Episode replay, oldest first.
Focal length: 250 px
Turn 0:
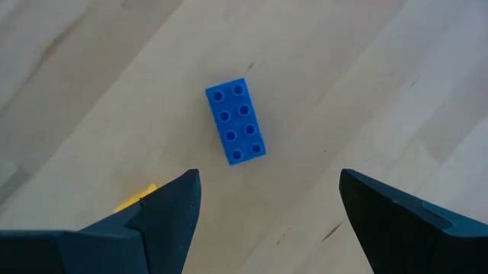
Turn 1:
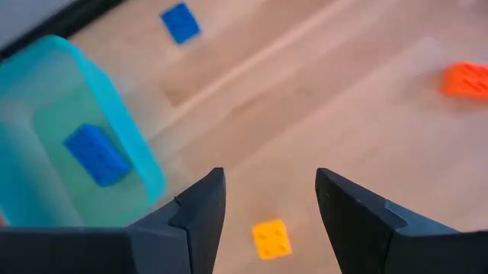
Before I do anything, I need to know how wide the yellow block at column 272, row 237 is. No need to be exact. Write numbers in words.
Four centimetres

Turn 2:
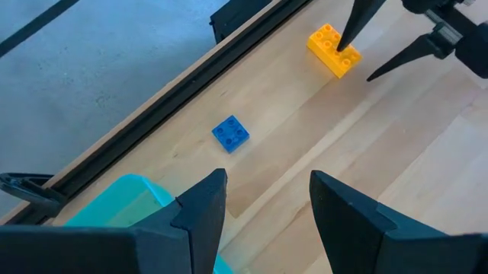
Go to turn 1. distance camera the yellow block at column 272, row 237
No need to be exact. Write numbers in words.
Twenty-six centimetres

